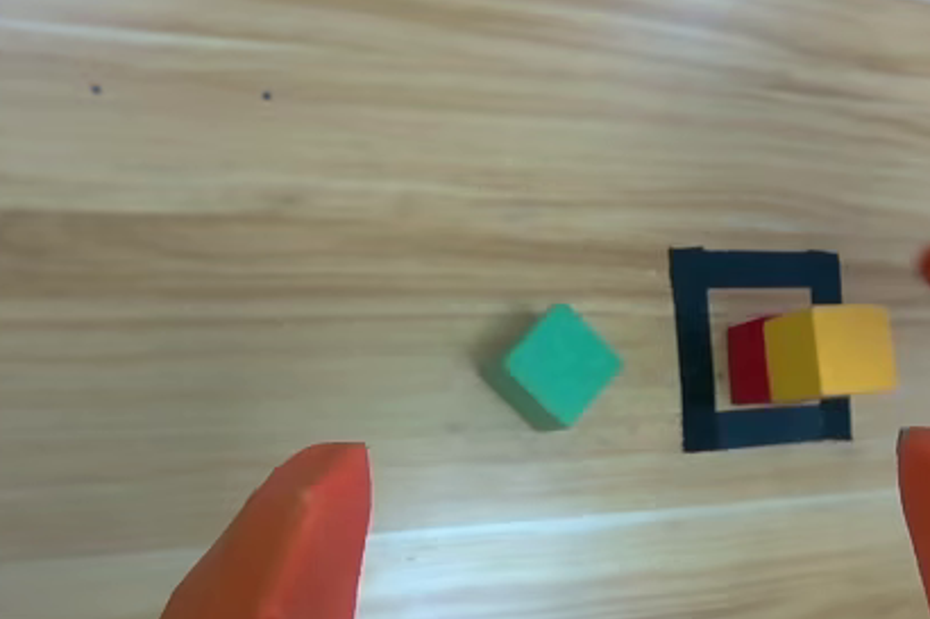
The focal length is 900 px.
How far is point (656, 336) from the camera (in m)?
0.44
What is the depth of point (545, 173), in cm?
42.9
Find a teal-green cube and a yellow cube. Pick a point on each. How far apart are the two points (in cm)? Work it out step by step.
Teal-green cube: pixel (550, 377), depth ≈ 37.9 cm
Yellow cube: pixel (822, 350), depth ≈ 38.1 cm
Difference across the image ≈ 11.7 cm
Depth difference = 38.1 - 37.9 = 0.2 cm
Straight-line distance = sqrt(difference across the image^2 + depth difference^2) = sqrt(11.7^2 + 0.2^2) = 11.7 cm
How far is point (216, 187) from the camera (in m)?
0.38
